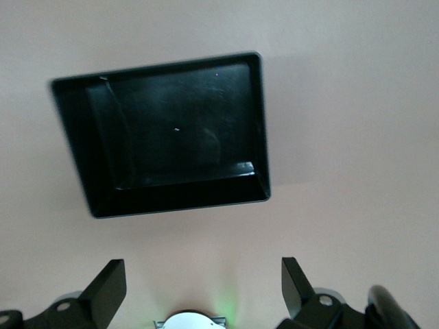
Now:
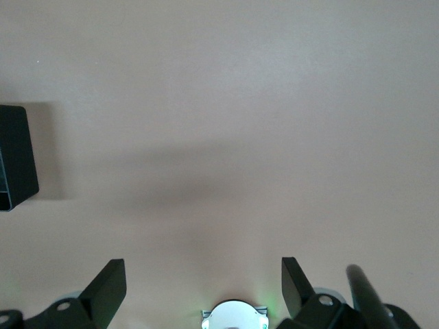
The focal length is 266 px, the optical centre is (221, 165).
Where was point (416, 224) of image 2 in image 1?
[389, 233]
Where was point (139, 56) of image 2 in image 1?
[51, 34]
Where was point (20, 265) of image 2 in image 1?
out of view
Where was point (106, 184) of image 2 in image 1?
[32, 191]
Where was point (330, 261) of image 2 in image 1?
hidden
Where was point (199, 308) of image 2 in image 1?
[152, 319]
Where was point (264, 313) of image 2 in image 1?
[222, 323]
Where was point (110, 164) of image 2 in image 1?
[33, 167]
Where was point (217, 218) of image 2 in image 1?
[165, 228]
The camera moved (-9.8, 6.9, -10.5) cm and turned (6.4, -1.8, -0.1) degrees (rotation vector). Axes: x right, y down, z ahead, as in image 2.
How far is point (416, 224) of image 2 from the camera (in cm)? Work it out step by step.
In image 1: (389, 233)
Lens distortion: small
With the camera's turn undone = (389, 233) rotated by (-6.4, 1.8, 0.1) degrees = (407, 268)
Disparity in y = 268 − 224 = 44 px
Pixels from centre = 268 − 165 = 103 px
Depth = (focal length × move down − pixels from centre × move ahead) ÷ disparity = (266 × 6.9 − 103 × (-10.5)) ÷ 44 = (1835.4 − (-1081.5)) ÷ 44 = 2916.9 ÷ 44 = 66.3 cm
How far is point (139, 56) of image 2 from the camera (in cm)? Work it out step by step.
In image 1: (51, 34)
Lens distortion: small
With the camera's turn undone = (51, 34) rotated by (-6.4, 1.8, 0.1) degrees = (70, 71)
Disparity in x = 70 − 139 = -69 px
Pixels from centre = 70 − 221 = -151 px
Depth = (focal length × move right − pixels from centre × move ahead) ÷ disparity = (266 × (-9.8) − (-151) × (-10.5)) ÷ (-69) = (-2606.8 − 1585.5) ÷ (-69) = -4192.3 ÷ (-69) = 60.8 cm
